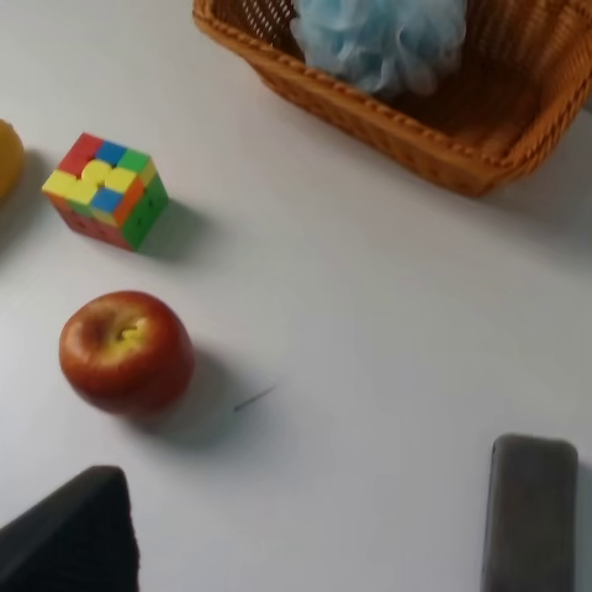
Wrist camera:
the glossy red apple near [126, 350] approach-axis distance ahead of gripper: 30 centimetres
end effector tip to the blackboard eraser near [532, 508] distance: 35 centimetres
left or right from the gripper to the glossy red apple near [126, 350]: Left
